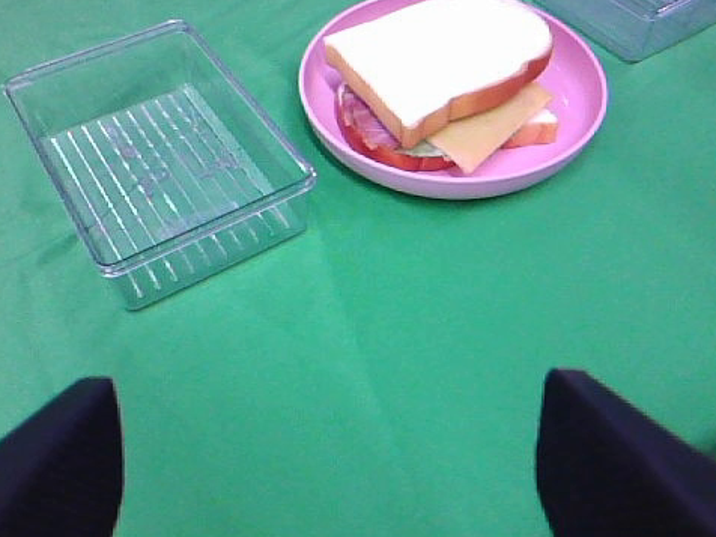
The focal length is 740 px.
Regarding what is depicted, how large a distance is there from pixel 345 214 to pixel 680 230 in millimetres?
209

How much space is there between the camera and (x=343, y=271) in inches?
17.65

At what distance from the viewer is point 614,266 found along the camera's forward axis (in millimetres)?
455

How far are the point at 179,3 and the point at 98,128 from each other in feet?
0.537

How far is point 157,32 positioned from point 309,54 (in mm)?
109

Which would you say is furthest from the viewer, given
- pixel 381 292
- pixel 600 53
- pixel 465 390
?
pixel 600 53

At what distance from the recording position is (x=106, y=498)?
11.2 centimetres

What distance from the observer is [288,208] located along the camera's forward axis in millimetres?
439

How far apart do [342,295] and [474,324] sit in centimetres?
7.8

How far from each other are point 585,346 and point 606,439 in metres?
0.336

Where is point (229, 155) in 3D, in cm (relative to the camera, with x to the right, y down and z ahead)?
(-8.9, -7.8, 50.5)

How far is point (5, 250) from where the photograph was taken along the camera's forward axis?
0.454m

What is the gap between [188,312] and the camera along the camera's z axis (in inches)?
16.89

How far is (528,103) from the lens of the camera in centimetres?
50.3

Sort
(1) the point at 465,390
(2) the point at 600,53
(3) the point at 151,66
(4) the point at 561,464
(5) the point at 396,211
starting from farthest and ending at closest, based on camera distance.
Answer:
(2) the point at 600,53, (3) the point at 151,66, (5) the point at 396,211, (1) the point at 465,390, (4) the point at 561,464

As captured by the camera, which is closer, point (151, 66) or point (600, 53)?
point (151, 66)

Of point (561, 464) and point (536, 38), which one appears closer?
point (561, 464)

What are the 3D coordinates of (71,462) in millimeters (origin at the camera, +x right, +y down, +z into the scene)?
(-38, 25, 98)

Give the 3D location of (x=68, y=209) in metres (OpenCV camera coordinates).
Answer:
(-0.163, -0.033, 0.412)

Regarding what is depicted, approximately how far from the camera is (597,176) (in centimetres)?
50.1

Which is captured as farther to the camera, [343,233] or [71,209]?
[343,233]

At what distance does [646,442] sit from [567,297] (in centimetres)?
35.6

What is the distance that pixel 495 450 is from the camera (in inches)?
15.06
